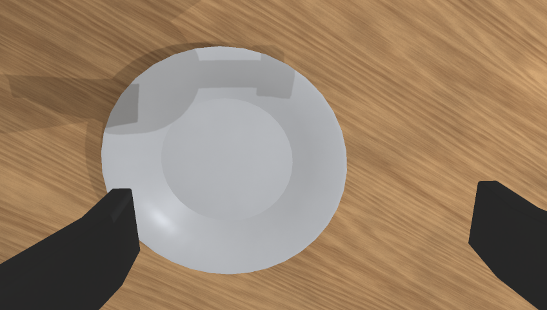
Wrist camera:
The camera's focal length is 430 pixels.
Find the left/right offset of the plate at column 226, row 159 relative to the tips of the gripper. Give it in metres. 0.042 metres left, approximately.
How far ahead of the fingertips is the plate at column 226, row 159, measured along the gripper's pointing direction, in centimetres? Roughly 18.4 centimetres ahead of the tips.
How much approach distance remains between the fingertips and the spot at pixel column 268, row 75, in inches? 6.7 inches or so.
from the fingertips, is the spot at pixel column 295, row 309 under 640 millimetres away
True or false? True
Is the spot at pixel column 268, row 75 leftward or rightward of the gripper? Left, judging by the image.
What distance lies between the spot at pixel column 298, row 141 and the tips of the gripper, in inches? About 7.3 inches straight-line.
